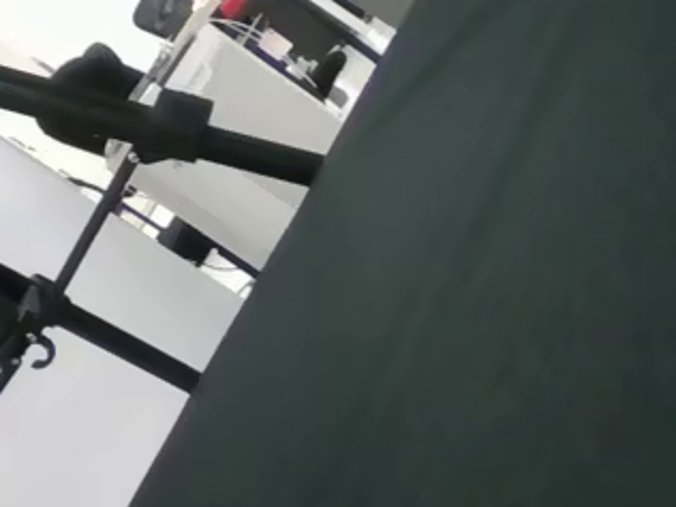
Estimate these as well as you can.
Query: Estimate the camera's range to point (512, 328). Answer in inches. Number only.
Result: 12.1
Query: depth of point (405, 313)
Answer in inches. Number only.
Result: 15.2
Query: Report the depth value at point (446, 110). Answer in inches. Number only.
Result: 19.6
